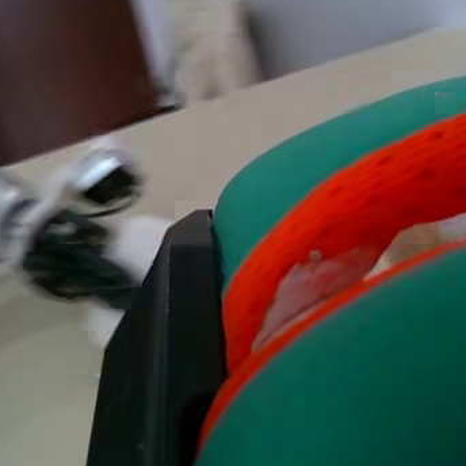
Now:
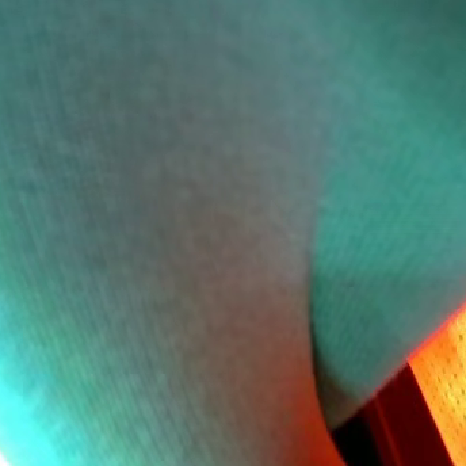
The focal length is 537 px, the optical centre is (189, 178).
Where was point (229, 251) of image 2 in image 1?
out of view
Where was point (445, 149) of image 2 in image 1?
out of view
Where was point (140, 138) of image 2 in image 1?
out of view
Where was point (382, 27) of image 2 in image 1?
out of view
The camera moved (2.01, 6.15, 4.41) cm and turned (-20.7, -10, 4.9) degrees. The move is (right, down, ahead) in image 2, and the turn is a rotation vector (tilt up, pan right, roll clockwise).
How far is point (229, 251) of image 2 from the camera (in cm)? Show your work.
Same point in image 1: out of view, so can't triangulate
Depth by eye ≈ 5.0 cm
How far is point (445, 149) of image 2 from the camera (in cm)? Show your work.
Same point in image 1: out of view, so can't triangulate
Depth by eye ≈ 5.3 cm
